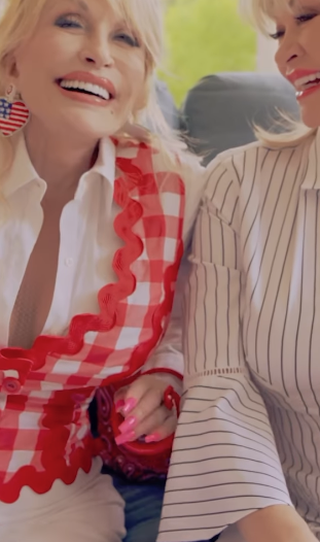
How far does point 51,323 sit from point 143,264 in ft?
0.40

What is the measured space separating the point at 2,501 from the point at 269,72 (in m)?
0.56

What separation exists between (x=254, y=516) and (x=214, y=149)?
43cm

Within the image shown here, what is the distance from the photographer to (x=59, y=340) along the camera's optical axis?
964 millimetres

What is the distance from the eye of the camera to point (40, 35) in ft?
3.05

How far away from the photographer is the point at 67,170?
100 centimetres

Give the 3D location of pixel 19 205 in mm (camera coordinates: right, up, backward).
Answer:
(-161, 74, -998)

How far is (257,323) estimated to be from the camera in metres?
0.99

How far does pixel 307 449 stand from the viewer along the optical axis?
40.4 inches

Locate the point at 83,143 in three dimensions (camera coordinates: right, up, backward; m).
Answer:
(-0.09, 0.14, -0.98)

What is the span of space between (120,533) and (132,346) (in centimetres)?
21

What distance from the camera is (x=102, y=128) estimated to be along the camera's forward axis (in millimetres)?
963

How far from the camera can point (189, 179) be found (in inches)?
40.7

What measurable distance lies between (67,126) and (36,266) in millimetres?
163

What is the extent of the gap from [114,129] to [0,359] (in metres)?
0.28

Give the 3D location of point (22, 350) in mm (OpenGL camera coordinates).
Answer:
(-149, -85, -963)

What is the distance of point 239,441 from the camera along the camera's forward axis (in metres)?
0.98

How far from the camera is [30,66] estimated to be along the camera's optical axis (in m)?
0.94
